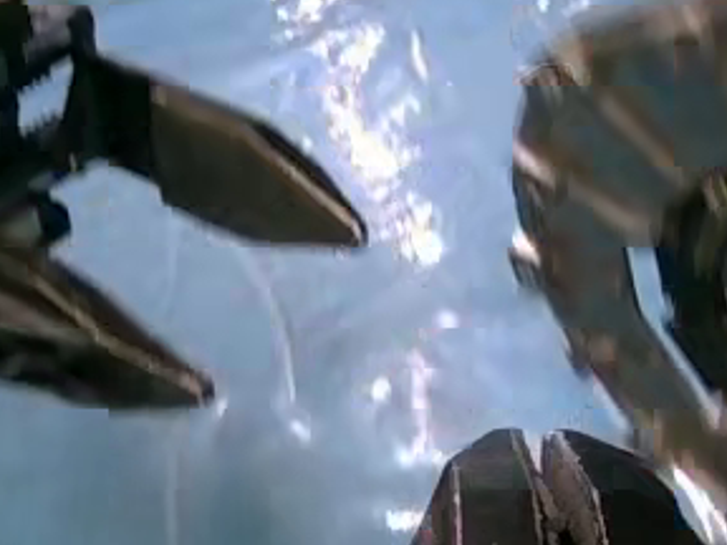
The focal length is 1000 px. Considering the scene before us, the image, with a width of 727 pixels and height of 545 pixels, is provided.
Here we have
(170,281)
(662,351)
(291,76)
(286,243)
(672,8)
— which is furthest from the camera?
(291,76)

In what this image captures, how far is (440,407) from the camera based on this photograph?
0.227 m

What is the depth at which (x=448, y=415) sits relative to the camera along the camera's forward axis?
0.735 ft

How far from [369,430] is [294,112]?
201mm

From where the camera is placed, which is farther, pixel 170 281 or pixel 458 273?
pixel 170 281

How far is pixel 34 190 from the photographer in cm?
21.7

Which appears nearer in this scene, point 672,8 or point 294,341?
point 672,8

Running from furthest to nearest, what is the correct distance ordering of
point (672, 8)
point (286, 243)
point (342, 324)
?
point (342, 324) → point (286, 243) → point (672, 8)

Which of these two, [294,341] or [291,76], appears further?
[291,76]

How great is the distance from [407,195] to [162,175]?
11.0 cm

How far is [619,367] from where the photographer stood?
0.124m

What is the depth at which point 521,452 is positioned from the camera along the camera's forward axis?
9.2cm

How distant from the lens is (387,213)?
0.311 metres

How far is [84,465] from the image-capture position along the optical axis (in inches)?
10.01

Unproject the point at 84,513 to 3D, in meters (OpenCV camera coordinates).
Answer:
(-0.066, 0.058, 0.238)

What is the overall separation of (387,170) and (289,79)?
0.376 ft

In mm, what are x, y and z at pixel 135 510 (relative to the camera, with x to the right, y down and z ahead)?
(-53, 56, 232)

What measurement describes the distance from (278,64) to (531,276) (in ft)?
1.135

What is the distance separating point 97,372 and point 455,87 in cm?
24.0

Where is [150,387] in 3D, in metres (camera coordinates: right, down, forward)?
(-0.033, 0.018, 0.159)

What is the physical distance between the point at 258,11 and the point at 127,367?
1.288ft

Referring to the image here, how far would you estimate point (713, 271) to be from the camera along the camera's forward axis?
107 mm

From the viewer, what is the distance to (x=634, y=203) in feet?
0.353
